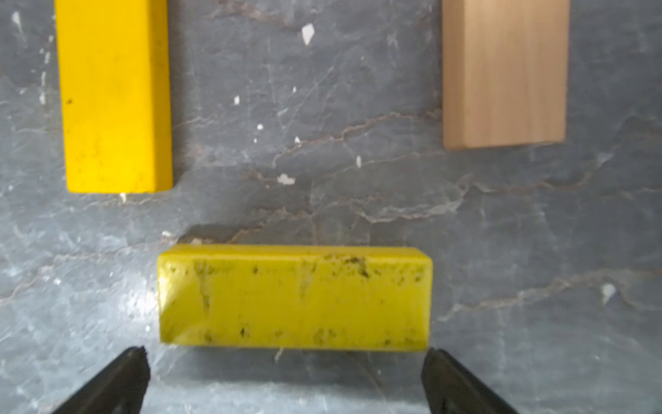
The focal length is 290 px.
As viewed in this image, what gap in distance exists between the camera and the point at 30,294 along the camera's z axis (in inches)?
3.86

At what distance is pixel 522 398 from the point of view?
125 millimetres

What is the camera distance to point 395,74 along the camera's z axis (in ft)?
0.339

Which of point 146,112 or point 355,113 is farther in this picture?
point 355,113

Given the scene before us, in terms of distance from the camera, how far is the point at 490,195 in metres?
0.113

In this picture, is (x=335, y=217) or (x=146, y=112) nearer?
(x=146, y=112)

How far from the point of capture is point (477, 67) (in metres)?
0.093

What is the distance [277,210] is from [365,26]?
67mm

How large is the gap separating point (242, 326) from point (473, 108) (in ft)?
0.314

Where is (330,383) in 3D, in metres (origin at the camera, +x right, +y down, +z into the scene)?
(-0.001, 0.064, 0.116)

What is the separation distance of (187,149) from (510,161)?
11.5 centimetres

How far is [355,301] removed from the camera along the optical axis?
94 millimetres

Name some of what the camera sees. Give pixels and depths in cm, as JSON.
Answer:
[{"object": "loose yellow block", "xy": [293, 297], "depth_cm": 9.1}, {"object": "tan bar", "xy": [502, 43], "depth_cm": 9.2}, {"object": "yellow bar", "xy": [113, 64], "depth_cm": 7.9}]

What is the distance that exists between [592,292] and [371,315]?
0.282ft

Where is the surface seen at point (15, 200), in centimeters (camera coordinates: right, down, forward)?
(-12.0, -0.2, 9.3)

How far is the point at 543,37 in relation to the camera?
93 millimetres

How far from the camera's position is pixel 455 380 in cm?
8.6
